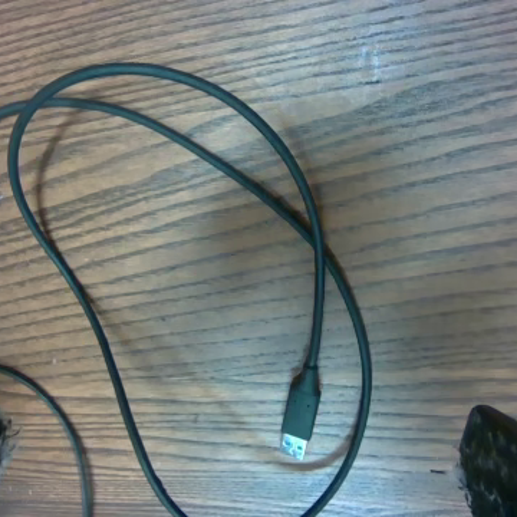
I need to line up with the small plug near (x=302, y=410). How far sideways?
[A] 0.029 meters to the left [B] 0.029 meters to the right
B
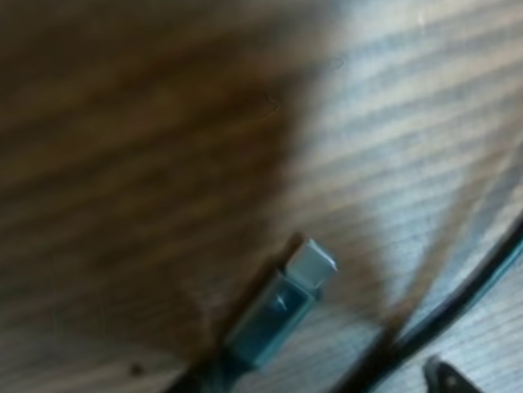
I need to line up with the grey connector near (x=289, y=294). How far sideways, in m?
0.007 meters to the left
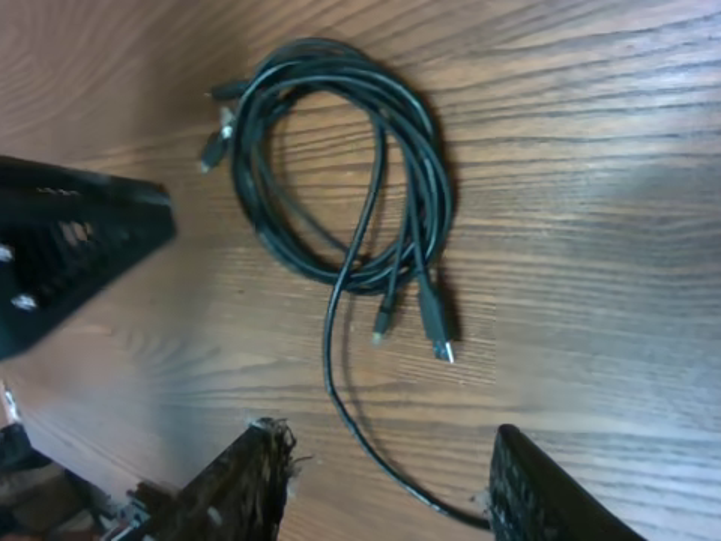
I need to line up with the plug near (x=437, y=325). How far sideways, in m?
0.019 meters to the right
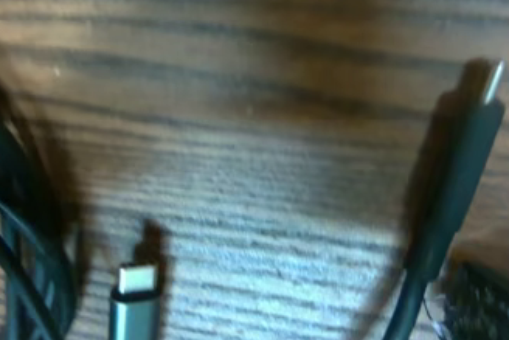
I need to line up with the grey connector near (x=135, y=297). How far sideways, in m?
0.016 meters to the left
